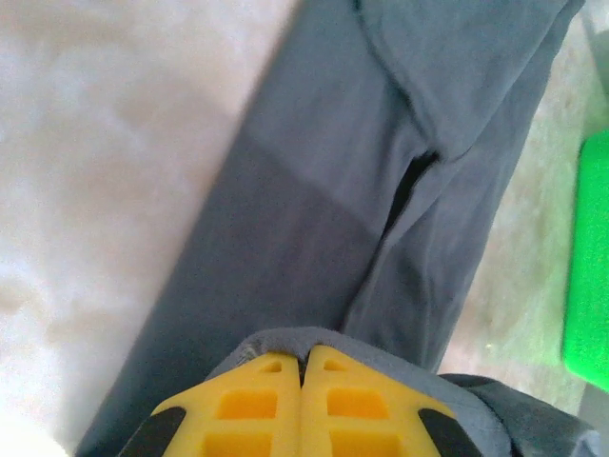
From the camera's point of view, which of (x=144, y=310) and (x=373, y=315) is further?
(x=373, y=315)

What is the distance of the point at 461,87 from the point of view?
24.8cm

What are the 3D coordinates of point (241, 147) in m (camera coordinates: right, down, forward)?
(-0.027, -0.040, 0.175)

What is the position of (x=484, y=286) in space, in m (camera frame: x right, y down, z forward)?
(0.169, 0.049, 0.336)

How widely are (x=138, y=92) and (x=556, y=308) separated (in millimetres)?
512

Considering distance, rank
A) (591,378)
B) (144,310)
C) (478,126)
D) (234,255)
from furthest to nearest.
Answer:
1. (591,378)
2. (478,126)
3. (234,255)
4. (144,310)

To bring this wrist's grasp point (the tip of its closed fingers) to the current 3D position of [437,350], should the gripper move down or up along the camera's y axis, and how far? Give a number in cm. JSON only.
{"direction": "down", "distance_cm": 5.7}

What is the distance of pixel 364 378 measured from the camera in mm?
75

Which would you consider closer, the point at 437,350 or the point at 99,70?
the point at 99,70

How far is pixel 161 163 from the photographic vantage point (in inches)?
6.07

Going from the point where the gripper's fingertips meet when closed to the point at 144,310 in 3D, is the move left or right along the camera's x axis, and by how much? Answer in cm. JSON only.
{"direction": "left", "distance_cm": 6.5}

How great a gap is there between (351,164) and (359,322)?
3.77 inches

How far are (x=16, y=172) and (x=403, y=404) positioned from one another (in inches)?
5.45

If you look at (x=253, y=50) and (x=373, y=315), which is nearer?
(x=253, y=50)

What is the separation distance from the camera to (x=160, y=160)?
0.504ft

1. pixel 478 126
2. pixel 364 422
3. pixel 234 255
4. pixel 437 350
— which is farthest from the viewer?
pixel 437 350

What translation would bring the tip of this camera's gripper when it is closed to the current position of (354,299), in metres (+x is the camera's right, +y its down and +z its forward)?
(0.033, 0.007, 0.134)

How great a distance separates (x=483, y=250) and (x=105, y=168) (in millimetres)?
301

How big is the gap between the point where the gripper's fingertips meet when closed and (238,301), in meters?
0.09

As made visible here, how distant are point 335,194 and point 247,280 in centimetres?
7.1

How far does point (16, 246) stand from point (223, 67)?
0.11 meters

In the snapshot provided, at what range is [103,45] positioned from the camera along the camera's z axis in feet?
0.45

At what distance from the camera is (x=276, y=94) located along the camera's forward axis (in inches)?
7.22

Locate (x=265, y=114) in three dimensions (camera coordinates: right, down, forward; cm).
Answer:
(-1.6, -5.7, 18.1)

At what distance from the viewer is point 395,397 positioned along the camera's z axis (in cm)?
6.8

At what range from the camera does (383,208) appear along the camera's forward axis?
0.780 feet

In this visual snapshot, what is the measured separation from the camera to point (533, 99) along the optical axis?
1.027 feet
